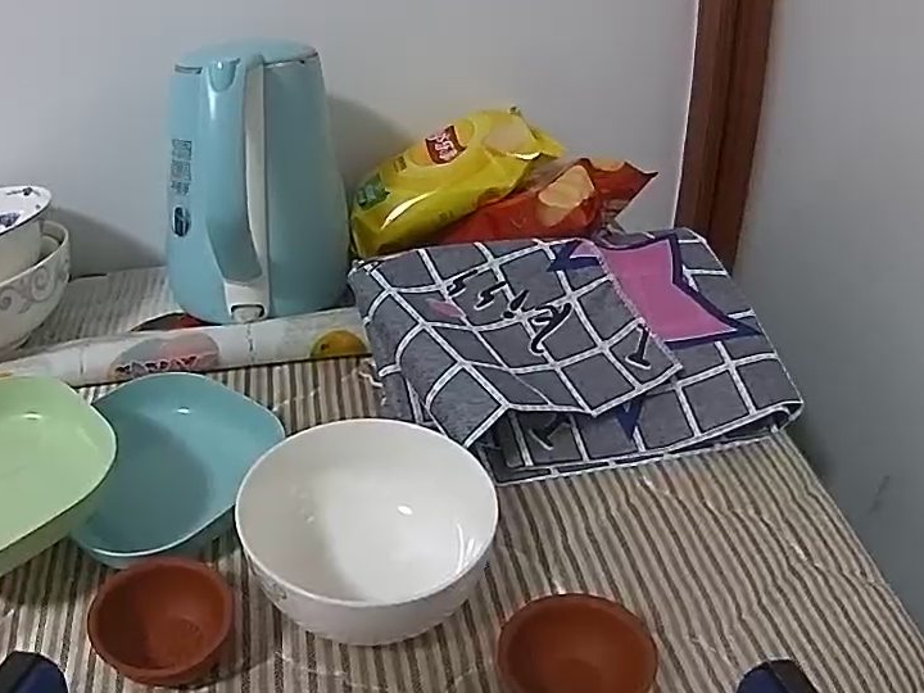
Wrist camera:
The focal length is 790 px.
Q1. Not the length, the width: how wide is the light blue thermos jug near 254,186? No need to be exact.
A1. The real width of the light blue thermos jug near 254,186 is roughly 129 millimeters.

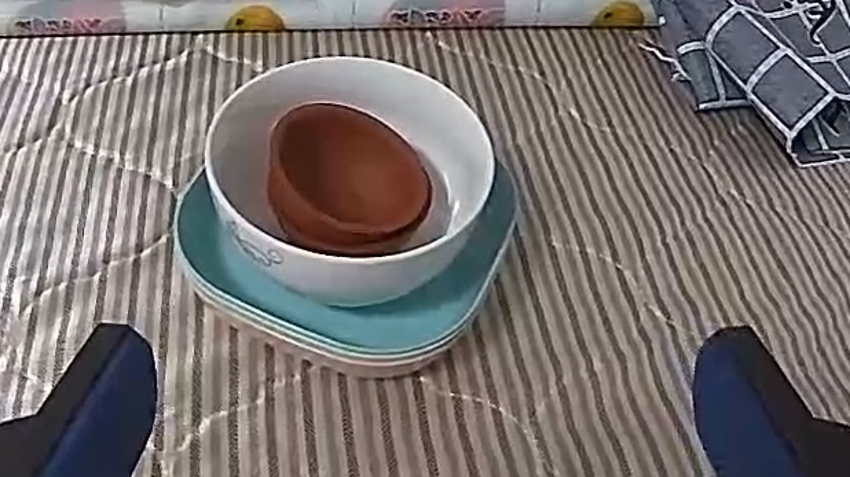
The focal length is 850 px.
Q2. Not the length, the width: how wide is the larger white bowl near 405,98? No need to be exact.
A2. The real width of the larger white bowl near 405,98 is roughly 122 millimeters.

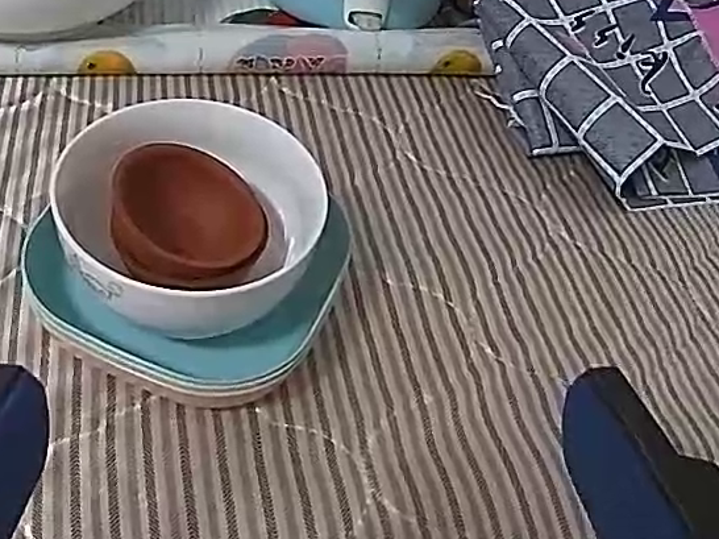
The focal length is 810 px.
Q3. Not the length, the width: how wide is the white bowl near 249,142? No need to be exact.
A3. The real width of the white bowl near 249,142 is roughly 120 millimeters.

